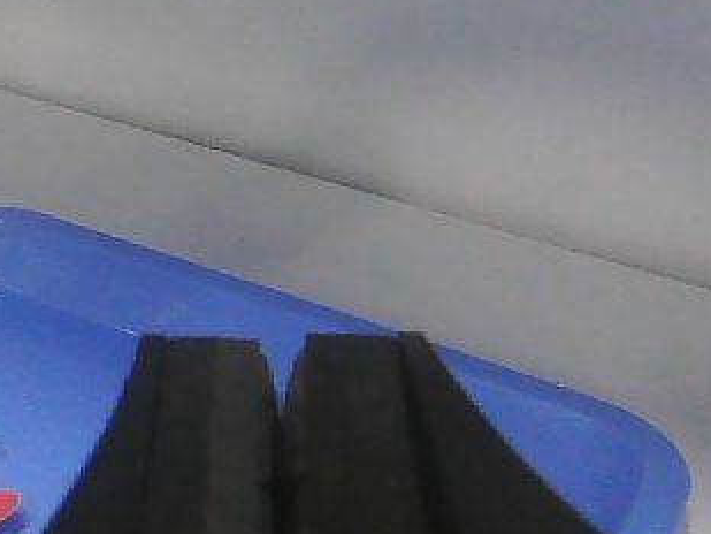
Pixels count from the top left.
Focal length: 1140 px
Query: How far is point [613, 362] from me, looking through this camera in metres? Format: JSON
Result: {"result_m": 0.507}
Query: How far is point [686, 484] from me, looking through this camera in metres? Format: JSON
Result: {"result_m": 0.383}
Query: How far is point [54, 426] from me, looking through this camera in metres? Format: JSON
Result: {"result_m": 0.424}
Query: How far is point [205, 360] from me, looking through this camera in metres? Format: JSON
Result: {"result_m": 0.106}
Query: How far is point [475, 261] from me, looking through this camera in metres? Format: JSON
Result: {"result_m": 0.583}
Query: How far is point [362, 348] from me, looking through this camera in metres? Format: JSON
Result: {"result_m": 0.113}
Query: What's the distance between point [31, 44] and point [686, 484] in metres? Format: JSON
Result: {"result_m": 0.520}
